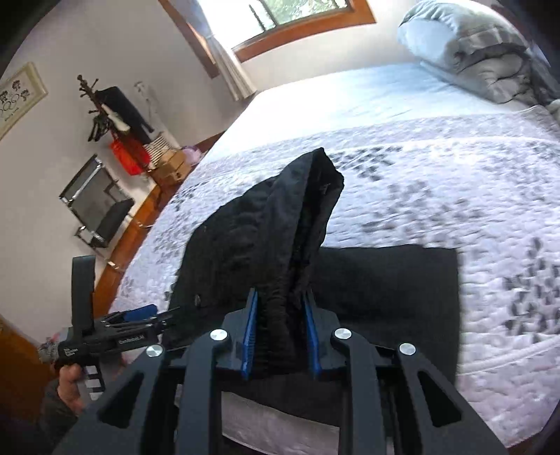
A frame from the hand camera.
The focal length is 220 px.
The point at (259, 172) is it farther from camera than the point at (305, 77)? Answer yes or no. No
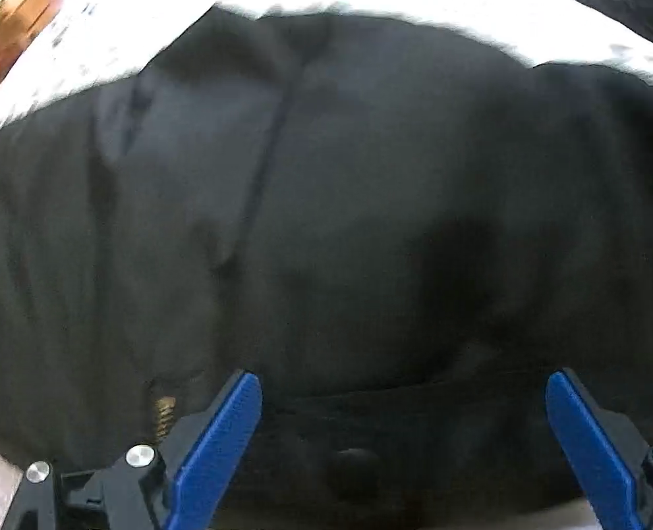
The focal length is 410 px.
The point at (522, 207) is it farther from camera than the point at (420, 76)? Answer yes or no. No
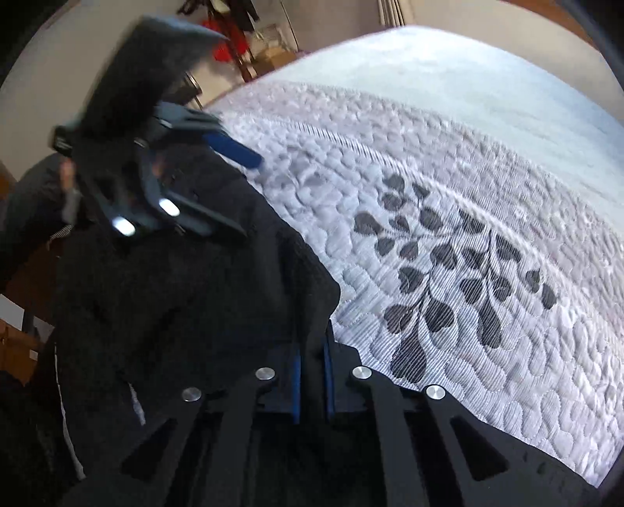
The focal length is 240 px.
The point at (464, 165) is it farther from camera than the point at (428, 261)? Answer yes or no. Yes
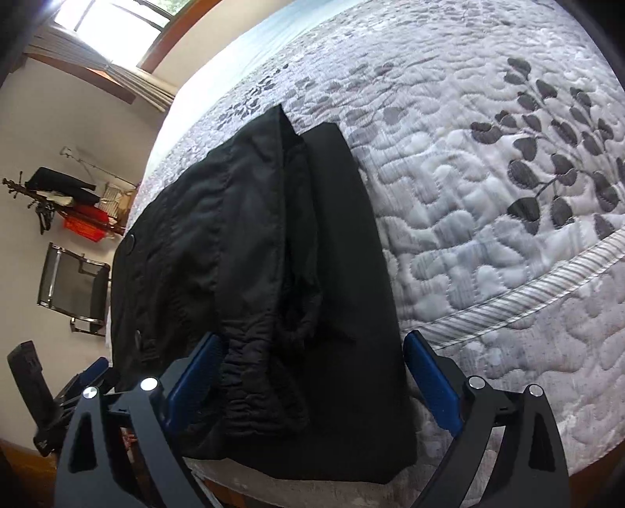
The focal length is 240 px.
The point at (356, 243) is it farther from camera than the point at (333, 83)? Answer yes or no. No
